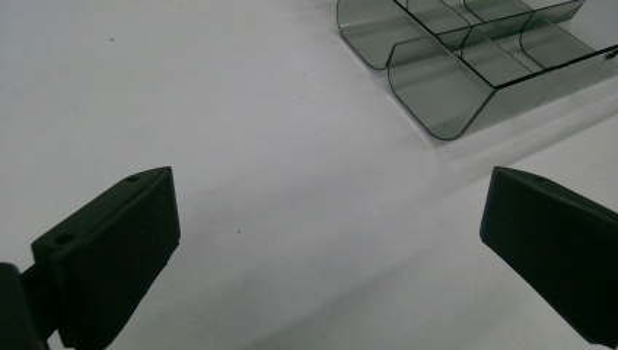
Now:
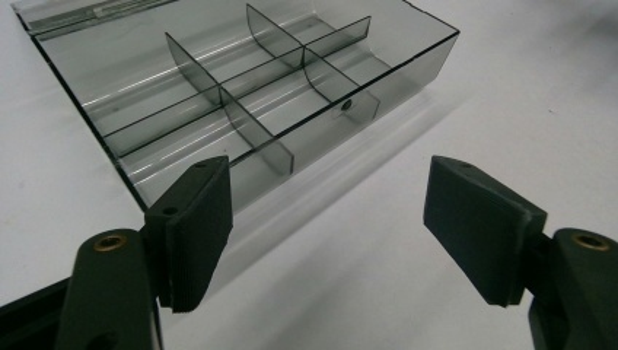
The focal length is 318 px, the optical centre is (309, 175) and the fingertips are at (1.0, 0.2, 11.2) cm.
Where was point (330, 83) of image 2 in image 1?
[546, 49]
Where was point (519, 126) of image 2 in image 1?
out of view
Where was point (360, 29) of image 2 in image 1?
[571, 10]
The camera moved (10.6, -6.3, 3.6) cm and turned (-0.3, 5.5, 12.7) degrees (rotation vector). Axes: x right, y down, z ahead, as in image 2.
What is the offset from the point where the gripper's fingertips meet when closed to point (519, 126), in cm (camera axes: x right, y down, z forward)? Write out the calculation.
Same point in image 1: out of view, so can't triangulate
Estimated depth ~ 19.9 cm
Right of the camera ~ 13.3 cm
Down from the camera ~ -3.1 cm
From the fingertips = (right, down, depth) - fingertips = (13.3, -3.1, 19.9) - (1.0, 0.2, 11.2) = (12.3, -3.3, 8.7) cm
Between the fingers? no
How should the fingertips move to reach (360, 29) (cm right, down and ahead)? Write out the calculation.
Same point in image 1: (571, 10)
Lens distortion: small
Without the rotation = (571, 10) rotated by (0.3, -5.5, -12.7) degrees = (485, -29)
Shift in x = 485 - 360 = 125 px
Pixels from centre = 485 - 309 = 176 px
Depth = (focal length * move right - pixels from centre * move ahead) / shift = (318 * 10.6 - 176 * 3.6) / 125 = (3370.8 - 633.6) / 125 = 2737.2 / 125 = 21.9 cm
Right of the camera = (x - centre x) * depth / focal length = (360 - 309) * 21.9 / 318 = 3.5 cm
Down from the camera = (y - centre y) * depth / focal length = (29 - 175) * 21.9 / 318 = -10.1 cm
From the fingertips = (right, down, depth) - fingertips = (3.5, -10.1, 21.9) - (1.0, 0.2, 11.2) = (2.5, -10.3, 10.7) cm
Between the fingers? no
